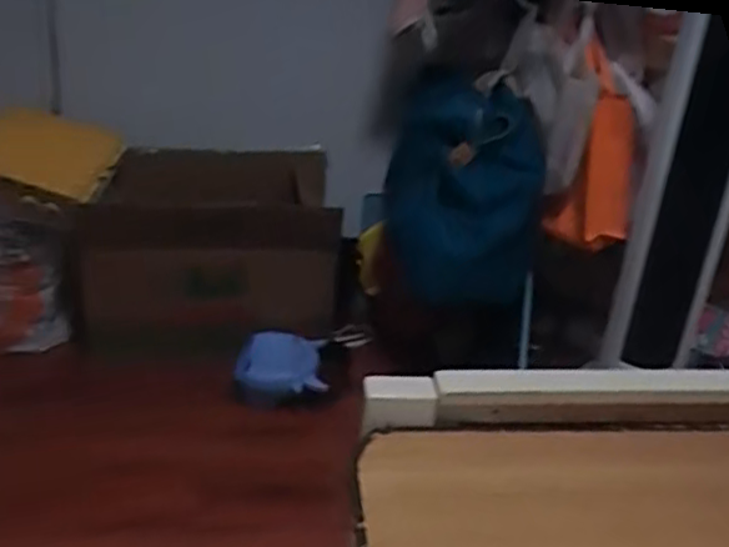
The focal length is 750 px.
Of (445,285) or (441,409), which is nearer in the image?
(441,409)

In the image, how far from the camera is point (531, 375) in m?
1.062

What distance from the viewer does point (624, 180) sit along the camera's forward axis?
1.567m

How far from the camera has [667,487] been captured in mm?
1027

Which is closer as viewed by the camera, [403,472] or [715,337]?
[403,472]

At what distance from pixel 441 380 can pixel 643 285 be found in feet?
2.280

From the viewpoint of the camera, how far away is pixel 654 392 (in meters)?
1.098

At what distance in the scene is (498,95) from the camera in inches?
63.16

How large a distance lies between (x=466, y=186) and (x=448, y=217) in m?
0.079

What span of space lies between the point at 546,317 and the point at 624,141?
0.599m

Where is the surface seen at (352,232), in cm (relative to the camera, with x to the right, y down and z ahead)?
(-3.3, -11.2, 209.0)

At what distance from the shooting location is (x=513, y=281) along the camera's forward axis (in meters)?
1.667

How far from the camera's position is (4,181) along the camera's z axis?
1.635m

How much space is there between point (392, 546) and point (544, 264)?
113.2cm

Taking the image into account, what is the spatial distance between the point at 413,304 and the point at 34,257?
0.864 meters

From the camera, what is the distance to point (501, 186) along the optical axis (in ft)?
4.906

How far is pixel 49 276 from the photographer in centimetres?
176.5

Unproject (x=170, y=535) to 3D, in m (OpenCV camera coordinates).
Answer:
(-0.354, 0.477, 1.376)

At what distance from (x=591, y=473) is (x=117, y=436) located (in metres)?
1.047

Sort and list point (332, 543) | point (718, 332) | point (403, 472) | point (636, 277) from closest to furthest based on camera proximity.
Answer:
1. point (403, 472)
2. point (332, 543)
3. point (636, 277)
4. point (718, 332)

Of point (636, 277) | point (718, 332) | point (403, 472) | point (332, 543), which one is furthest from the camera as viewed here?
point (718, 332)

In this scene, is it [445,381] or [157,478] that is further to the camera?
[157,478]

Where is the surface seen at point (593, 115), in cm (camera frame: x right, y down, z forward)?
(45.2, -31.2, 149.0)
